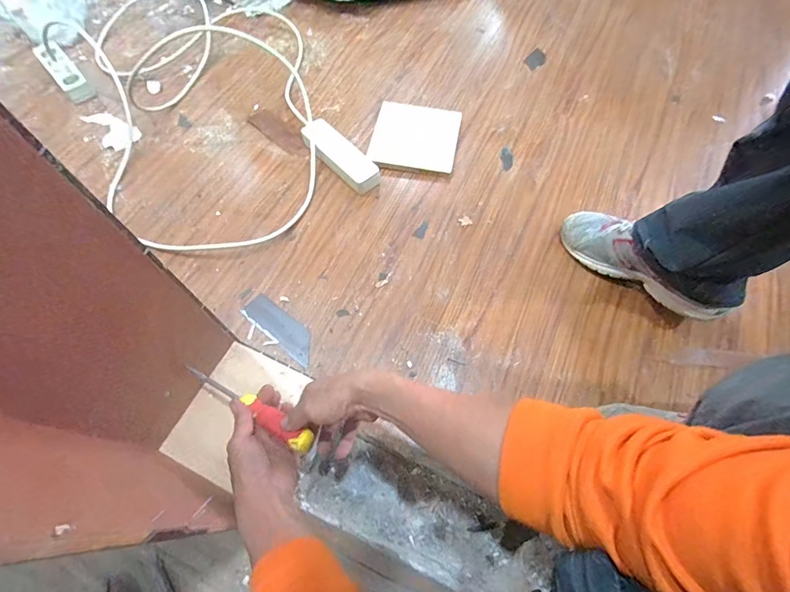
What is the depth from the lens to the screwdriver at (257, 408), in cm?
52.0
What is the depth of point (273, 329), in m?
0.697
